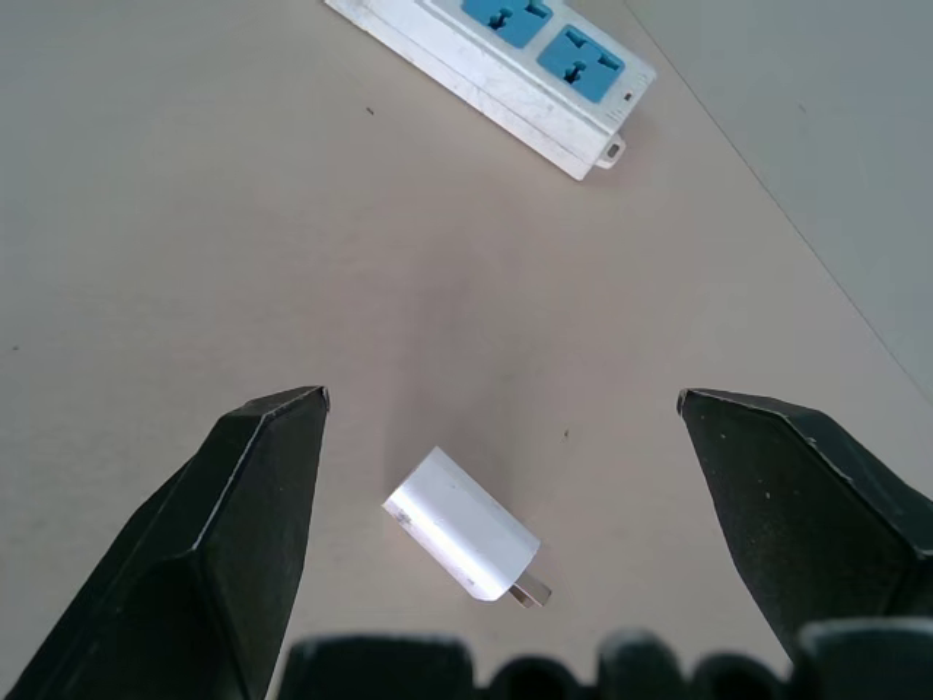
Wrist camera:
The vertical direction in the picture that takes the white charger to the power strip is up.
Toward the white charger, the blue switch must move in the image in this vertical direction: down.
